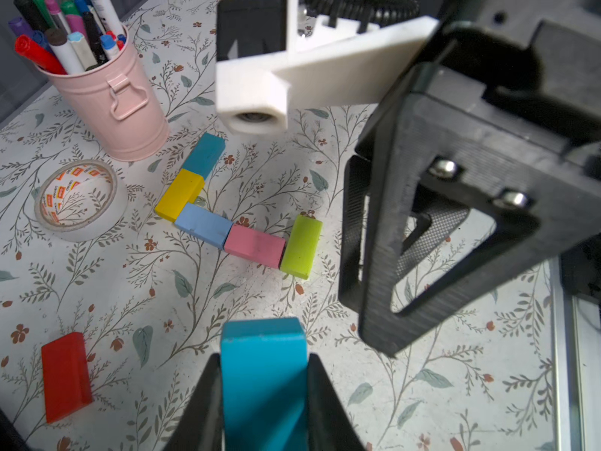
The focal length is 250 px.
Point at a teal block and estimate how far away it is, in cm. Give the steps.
Position in the image: (200, 163)
Edge pixels: (194, 172), (217, 136)
Span in pixels = √((217 − 194)² + (172 − 136)²) = 43 px
True span ≈ 5.7 cm
Distance = focal length × true span ÷ span in pixels = 250 × 5.7 ÷ 43 = 33.1 cm
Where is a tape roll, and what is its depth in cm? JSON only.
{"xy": [82, 193], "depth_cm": 31.8}
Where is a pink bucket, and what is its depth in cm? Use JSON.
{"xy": [110, 96], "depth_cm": 26.0}
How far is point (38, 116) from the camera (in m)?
0.377
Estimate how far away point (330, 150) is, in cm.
33.7
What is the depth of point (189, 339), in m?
0.243
